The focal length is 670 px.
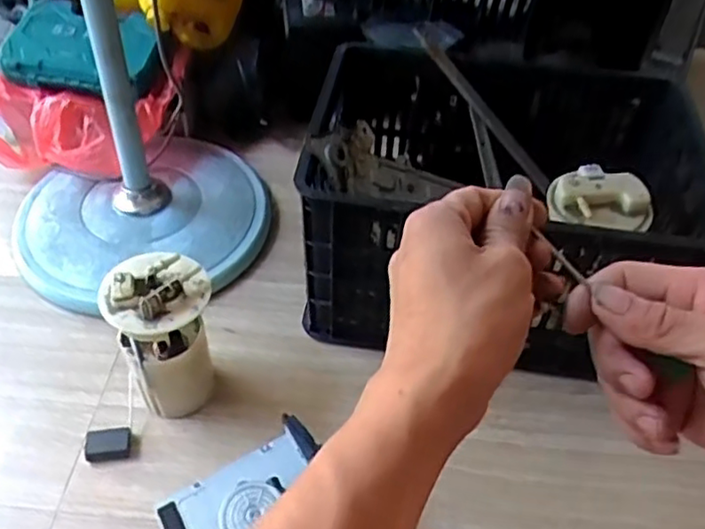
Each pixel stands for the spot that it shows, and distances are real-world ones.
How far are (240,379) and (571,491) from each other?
1.456 feet

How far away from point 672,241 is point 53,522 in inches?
29.71

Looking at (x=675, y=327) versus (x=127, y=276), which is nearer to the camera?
(x=675, y=327)

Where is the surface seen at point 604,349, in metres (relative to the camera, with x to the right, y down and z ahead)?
(0.125, 0.042, 0.334)

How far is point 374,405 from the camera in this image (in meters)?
0.27

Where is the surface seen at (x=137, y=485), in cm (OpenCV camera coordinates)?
(-25.7, 26.3, 80.1)

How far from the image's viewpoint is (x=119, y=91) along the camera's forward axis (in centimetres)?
87.3

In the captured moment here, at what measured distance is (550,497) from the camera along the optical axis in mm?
807

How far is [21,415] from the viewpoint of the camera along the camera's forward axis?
2.841ft

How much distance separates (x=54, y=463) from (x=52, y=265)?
0.949 ft

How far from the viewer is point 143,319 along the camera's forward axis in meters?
0.71

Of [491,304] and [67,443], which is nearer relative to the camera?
[491,304]

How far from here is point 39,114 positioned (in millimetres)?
1009

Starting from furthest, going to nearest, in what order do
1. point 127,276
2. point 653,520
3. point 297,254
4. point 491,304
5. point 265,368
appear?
point 297,254 → point 265,368 → point 653,520 → point 127,276 → point 491,304

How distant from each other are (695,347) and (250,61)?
3.166 ft

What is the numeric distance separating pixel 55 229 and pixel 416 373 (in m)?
0.88

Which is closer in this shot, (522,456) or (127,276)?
(127,276)

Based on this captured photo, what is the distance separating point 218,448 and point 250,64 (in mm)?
645

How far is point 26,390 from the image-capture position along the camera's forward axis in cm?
88.6

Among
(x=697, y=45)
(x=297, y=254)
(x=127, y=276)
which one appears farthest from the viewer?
(x=697, y=45)

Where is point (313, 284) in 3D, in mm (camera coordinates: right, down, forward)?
(-50, 26, 870)

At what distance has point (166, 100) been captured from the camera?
1.06m

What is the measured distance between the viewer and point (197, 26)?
3.734 feet
